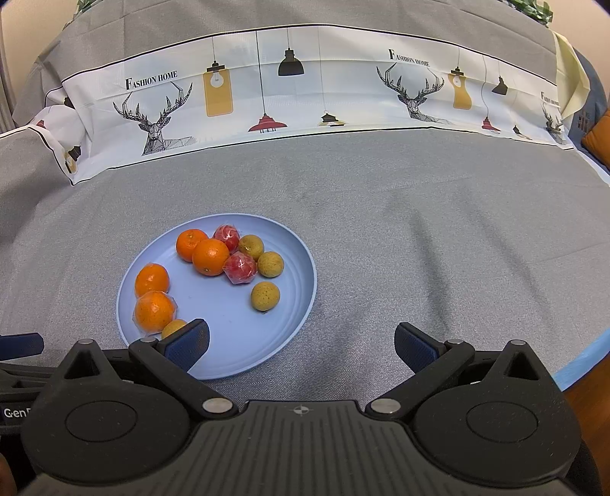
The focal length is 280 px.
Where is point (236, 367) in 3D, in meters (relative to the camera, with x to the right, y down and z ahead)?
(-0.053, 0.088, 0.212)

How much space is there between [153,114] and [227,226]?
1.482ft

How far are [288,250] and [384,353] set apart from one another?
140mm

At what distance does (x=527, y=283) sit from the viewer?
0.259 m

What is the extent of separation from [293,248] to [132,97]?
559mm

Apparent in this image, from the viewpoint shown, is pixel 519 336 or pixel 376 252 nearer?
pixel 519 336

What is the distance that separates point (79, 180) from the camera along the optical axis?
1.511 feet

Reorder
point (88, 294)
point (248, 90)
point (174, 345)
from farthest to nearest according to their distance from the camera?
point (248, 90), point (88, 294), point (174, 345)

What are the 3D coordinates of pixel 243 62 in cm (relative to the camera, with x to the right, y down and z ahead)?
(-13.0, -42.7, 51.5)

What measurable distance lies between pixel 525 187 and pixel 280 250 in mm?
475

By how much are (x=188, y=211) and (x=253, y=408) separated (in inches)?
14.22

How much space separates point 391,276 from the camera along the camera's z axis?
0.916 ft

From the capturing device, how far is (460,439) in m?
0.042

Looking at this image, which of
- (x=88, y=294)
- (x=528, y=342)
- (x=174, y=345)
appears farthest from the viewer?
(x=88, y=294)

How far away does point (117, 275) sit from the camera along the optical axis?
0.955 ft

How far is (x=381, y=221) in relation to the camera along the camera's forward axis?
34.1 cm

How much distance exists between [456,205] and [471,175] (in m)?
0.118

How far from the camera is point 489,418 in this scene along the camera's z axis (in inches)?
1.77

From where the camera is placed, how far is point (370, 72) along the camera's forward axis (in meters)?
0.552

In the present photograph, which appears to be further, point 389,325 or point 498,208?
point 498,208

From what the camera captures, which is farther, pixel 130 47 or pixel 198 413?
pixel 130 47

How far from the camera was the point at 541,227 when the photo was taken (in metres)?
0.329

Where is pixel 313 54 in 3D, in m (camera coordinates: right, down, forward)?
(0.024, -0.450, 0.520)
